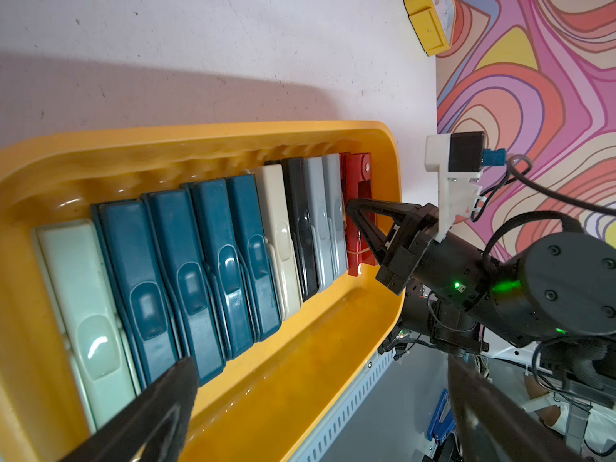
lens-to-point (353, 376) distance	272 millimetres
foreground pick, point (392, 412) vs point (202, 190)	point (202, 190)
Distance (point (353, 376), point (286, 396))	71 millimetres
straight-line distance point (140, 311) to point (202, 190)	82 millimetres
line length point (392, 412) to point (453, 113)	650 millimetres
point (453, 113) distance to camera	619 millimetres
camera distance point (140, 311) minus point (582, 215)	-339 millimetres
